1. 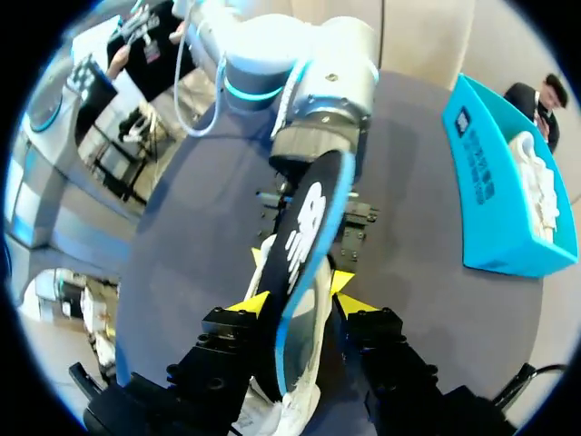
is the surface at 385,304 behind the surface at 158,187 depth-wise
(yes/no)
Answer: no
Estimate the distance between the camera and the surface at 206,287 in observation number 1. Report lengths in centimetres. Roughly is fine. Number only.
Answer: 25
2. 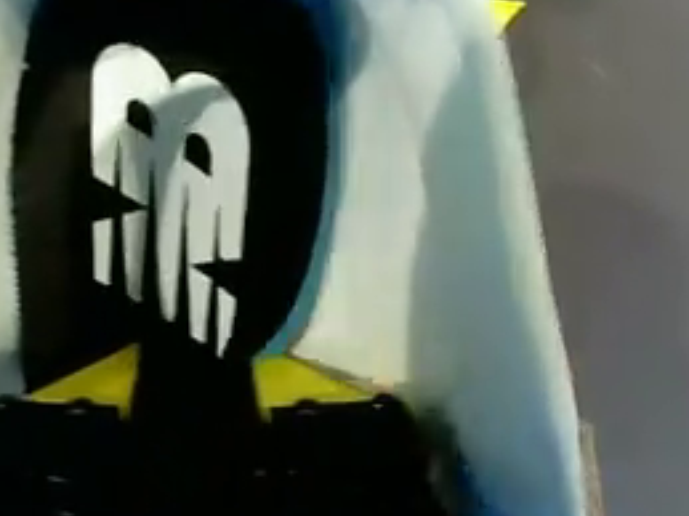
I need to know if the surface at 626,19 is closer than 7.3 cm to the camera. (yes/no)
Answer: no
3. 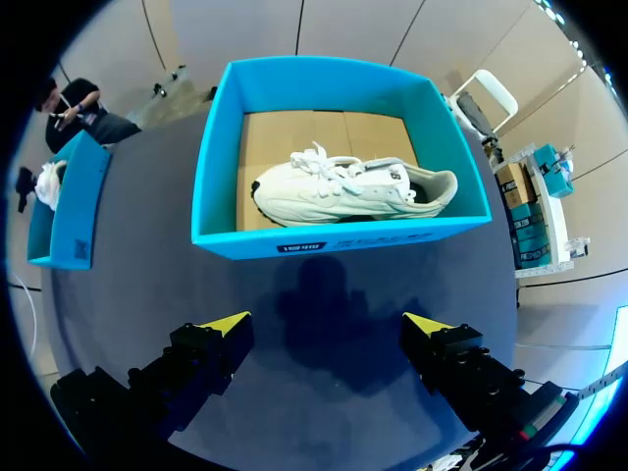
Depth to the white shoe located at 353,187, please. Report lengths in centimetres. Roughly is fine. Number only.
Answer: 23
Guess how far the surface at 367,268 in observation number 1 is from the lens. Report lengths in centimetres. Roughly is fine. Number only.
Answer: 24
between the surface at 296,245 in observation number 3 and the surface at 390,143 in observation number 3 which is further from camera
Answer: surface at 390,143 in observation number 3
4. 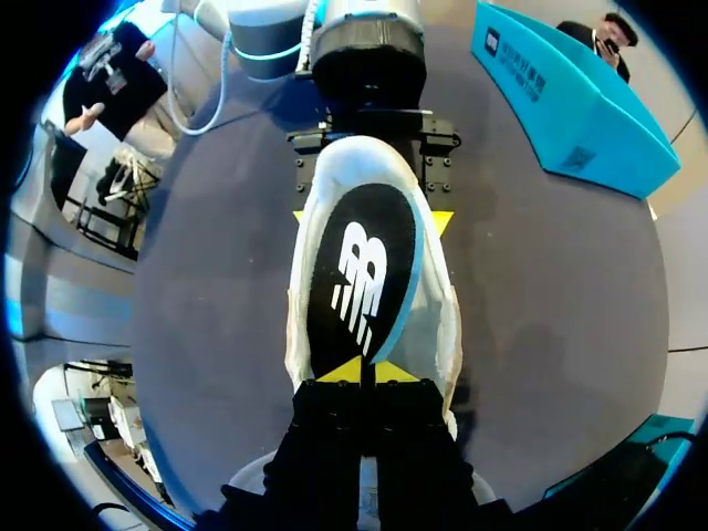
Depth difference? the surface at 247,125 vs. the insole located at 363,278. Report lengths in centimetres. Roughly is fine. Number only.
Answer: 18
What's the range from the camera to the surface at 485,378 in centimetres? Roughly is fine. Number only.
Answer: 17
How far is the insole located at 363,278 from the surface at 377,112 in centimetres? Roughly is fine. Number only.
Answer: 12
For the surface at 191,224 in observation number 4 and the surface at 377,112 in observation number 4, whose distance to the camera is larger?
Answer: surface at 191,224 in observation number 4
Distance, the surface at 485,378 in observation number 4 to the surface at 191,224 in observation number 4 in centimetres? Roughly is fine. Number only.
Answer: 40
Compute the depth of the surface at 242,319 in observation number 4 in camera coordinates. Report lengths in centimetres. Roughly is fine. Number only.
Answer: 21
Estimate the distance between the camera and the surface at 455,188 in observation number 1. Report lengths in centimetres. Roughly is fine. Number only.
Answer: 26
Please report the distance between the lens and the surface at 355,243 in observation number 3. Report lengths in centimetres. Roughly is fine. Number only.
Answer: 27
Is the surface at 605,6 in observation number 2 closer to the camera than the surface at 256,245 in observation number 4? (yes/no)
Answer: yes
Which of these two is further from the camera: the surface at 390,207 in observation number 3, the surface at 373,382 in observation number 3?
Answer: surface at 373,382 in observation number 3
